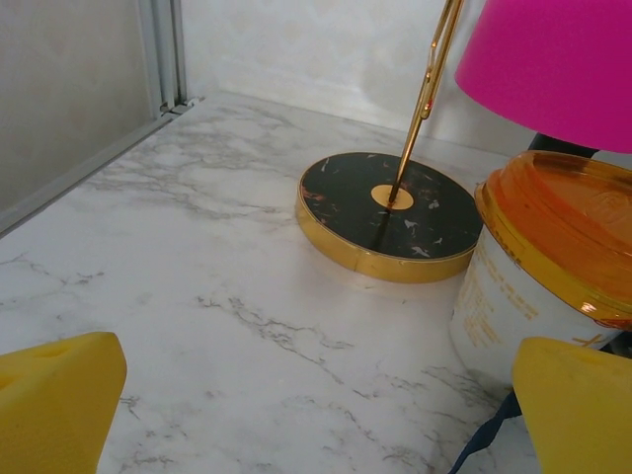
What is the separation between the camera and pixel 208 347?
213 millimetres

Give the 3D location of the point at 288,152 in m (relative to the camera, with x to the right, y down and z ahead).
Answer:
(-0.027, -0.085, 0.399)

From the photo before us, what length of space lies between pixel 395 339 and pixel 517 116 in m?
0.144

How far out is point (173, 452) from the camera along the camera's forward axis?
0.169 meters

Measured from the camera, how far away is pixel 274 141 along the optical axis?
41.3 cm

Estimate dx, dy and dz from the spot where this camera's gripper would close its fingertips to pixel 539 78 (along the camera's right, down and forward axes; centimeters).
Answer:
(7.4, -8.2, 3.3)

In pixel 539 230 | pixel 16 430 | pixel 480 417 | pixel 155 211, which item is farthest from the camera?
pixel 155 211

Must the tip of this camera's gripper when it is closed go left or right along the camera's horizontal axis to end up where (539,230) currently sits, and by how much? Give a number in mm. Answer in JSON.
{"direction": "right", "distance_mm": 89}

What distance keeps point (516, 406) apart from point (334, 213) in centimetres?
16.4

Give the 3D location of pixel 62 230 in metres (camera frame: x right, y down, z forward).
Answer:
(-0.176, -0.003, 0.268)

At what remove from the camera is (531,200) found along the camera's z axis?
6.36 inches

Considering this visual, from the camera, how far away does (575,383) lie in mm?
73

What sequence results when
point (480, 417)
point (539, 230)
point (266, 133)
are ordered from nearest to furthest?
point (539, 230) < point (480, 417) < point (266, 133)

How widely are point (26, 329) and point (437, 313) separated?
0.786 feet

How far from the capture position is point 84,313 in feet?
0.715

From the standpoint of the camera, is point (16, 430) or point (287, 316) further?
point (287, 316)

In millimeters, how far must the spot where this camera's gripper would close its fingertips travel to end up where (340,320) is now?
145

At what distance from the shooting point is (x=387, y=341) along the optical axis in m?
0.230

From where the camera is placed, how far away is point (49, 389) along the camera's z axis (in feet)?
0.231

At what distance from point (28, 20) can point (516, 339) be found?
409 mm

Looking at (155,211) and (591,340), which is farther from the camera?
(155,211)

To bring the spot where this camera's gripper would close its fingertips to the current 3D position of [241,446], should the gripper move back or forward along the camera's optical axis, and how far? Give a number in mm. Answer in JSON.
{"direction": "forward", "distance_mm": 80}

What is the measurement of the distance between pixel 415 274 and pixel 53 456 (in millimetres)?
225

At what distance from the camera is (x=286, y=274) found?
0.263 metres

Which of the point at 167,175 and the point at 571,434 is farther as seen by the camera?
the point at 167,175

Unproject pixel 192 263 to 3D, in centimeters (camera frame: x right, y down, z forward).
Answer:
(-8.2, 1.9, 26.0)
